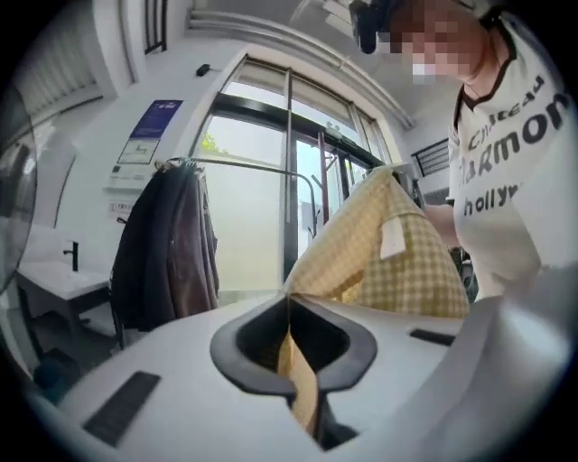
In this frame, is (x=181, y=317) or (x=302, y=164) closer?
(x=181, y=317)

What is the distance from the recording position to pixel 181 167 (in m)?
0.489

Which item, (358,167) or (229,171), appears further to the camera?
(358,167)

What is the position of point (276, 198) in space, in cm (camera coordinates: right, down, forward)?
(-10.1, -29.7, 135.4)

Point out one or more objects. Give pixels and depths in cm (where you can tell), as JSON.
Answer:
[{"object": "dark coat", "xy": [163, 243], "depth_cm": 36.0}, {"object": "cloth", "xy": [397, 263]}]

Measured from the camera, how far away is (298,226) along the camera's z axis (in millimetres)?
1367

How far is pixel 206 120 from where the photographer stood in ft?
3.477

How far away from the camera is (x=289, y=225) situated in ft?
4.060

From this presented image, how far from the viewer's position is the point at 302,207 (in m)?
1.428

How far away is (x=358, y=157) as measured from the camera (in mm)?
2020

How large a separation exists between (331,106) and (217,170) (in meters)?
3.042

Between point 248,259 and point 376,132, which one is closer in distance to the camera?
point 248,259

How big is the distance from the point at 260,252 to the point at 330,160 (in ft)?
5.143

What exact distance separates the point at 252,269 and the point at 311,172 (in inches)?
49.78

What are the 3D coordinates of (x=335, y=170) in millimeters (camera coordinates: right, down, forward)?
(682, -820, 1772)

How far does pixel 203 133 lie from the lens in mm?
1084

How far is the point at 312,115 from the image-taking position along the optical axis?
2.000 meters

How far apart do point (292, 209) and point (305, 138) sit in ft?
3.563
